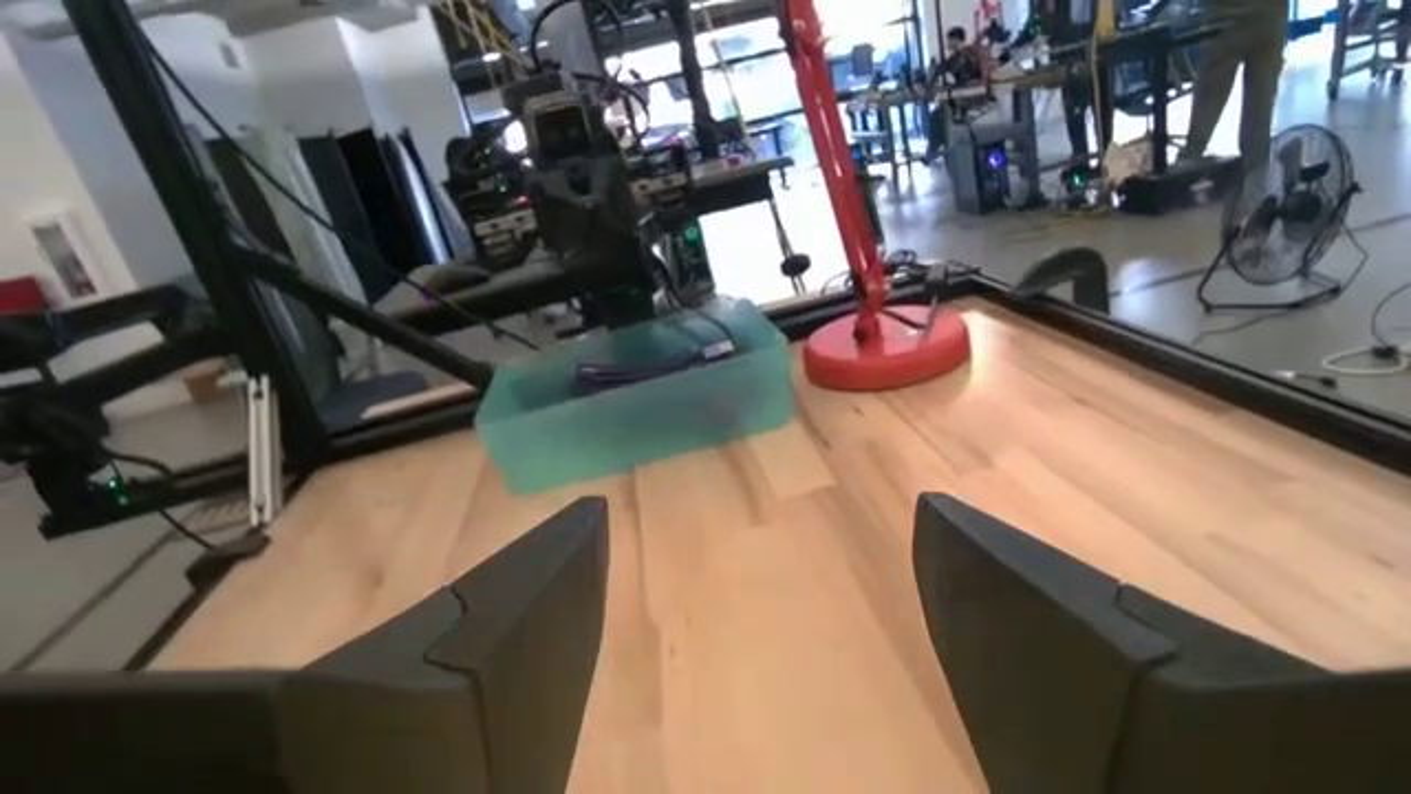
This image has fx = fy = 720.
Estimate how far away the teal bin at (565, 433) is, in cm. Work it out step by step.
Actual span ≈ 24.4 cm
Opposite edges: (483, 439), (788, 352)
Apparent span = sqrt((788 - 483)^2 + (439 - 352)^2) = 317 px
Depth = focal length * actual span / apparent span = 720 * 24.4 / 317 = 55.4 cm
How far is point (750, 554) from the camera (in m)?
0.43
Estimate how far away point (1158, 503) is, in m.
0.39
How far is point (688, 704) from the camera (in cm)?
32.9
